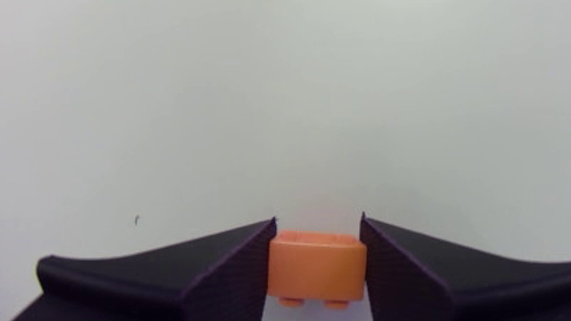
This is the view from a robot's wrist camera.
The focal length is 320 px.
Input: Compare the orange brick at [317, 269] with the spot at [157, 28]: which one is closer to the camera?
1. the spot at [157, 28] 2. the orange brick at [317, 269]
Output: 2
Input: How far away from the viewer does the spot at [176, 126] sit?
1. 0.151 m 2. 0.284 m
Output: 1
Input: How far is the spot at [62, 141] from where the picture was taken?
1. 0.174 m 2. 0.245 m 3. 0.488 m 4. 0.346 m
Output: 1
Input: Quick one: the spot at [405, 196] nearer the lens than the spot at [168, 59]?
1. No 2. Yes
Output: 2
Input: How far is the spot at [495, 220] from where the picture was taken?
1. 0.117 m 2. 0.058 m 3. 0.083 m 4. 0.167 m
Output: 1
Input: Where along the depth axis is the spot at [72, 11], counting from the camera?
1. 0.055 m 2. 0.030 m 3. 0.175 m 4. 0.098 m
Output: 3
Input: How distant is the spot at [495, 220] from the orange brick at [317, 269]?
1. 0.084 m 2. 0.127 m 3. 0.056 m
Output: 1
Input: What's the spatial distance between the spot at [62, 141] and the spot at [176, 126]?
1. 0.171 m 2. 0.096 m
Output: 2
